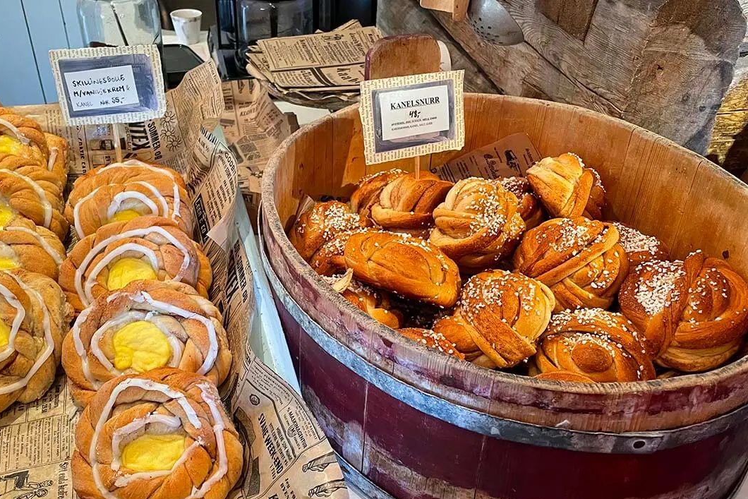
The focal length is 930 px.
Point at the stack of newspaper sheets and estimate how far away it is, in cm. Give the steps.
Location: (315, 63)
Opposite edges: (248, 72), (379, 38)
Apparent span = √((379 - 248)² + (72 - 38)²) = 135 px
True span ≈ 17.8 cm
Distance = focal length · true span / apparent span = 930 · 17.8 / 135 = 122.6 cm
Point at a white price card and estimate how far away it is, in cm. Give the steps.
Location: (109, 84)
Opposite edges: (55, 80), (163, 86)
Apparent span = √((163 - 55)² + (86 - 80)²) = 108 px
True span ≈ 11.7 cm
Distance = focal length · true span / apparent span = 930 · 11.7 / 108 = 100.8 cm
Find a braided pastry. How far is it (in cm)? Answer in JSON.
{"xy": [154, 453], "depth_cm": 76.6}
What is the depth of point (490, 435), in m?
0.695
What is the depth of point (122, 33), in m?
1.284
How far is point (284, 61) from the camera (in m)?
1.232
